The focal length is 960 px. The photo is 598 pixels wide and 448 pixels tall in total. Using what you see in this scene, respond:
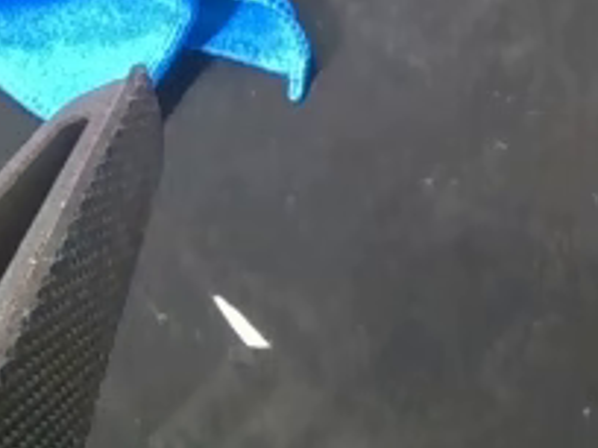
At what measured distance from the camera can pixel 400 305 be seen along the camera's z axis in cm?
25.2

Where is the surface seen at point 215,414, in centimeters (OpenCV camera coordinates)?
(-2.2, 5.2, 27.0)

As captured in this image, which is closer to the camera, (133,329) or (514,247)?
(514,247)

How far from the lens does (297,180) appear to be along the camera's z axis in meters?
0.27

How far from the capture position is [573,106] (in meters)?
0.24

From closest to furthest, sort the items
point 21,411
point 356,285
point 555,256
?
1. point 21,411
2. point 555,256
3. point 356,285

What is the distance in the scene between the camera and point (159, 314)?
281mm

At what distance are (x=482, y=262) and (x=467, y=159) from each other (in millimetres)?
28

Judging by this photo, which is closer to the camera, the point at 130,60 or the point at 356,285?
the point at 356,285

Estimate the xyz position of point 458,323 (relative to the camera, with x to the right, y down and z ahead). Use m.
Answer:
(0.042, 0.026, 0.245)

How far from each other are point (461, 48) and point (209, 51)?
0.08 m

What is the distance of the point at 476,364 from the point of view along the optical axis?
242 millimetres

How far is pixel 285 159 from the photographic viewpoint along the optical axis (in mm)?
271

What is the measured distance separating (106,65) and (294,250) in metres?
0.08

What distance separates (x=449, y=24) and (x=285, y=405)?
11.2 cm

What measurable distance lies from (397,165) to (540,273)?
0.05m

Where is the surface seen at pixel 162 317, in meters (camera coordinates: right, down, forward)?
(-0.037, 0.026, 0.280)

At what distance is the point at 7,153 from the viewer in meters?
0.31

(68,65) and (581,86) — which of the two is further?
(68,65)

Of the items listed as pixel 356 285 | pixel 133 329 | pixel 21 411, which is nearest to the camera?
pixel 21 411

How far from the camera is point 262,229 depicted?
271 mm

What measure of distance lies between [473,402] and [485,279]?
31 mm

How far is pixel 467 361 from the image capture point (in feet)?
0.80
